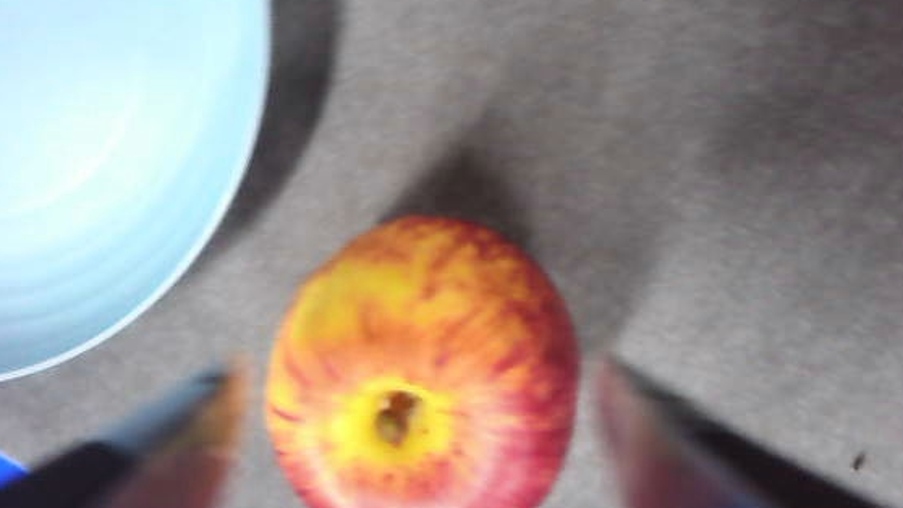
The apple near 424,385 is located 0.3 centimeters from the end effector's fingertips.
